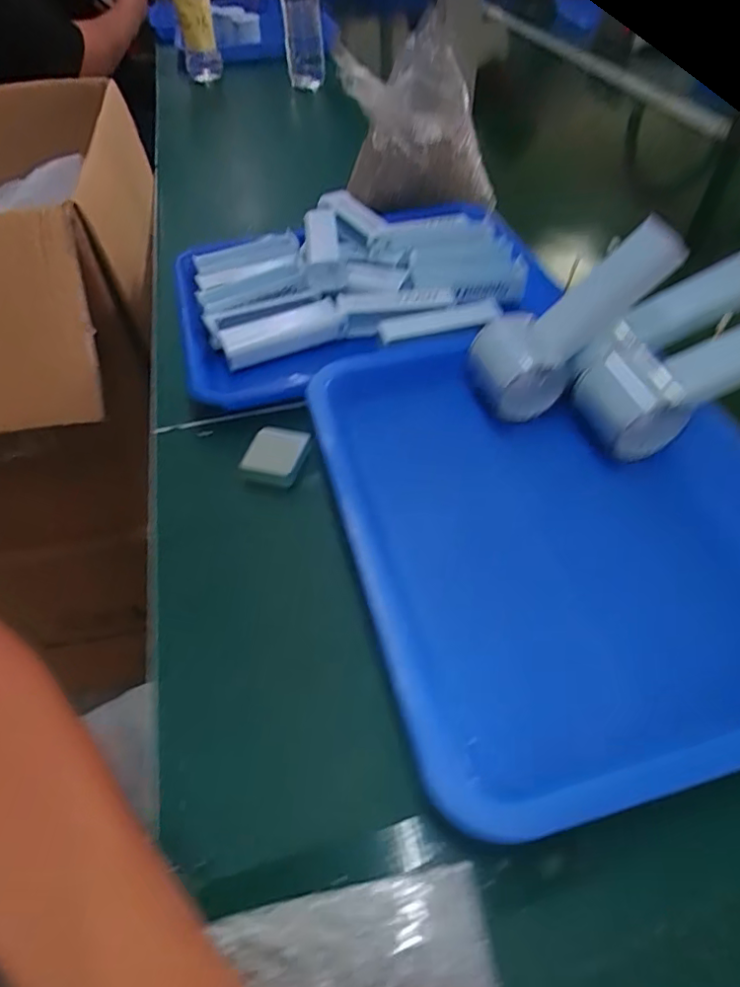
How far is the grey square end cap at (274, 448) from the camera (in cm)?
40.7
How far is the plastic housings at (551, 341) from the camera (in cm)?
39.6
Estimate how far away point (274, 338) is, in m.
0.47
